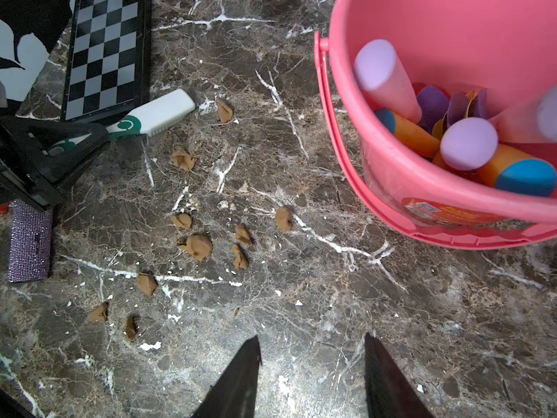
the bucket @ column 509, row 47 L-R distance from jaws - Right by 17.8 cm
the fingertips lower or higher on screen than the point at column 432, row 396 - Higher
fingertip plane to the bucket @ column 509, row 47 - 18.8 cm
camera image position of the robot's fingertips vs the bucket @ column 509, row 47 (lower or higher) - Lower
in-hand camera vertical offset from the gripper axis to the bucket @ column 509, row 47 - Up by 12.0 cm
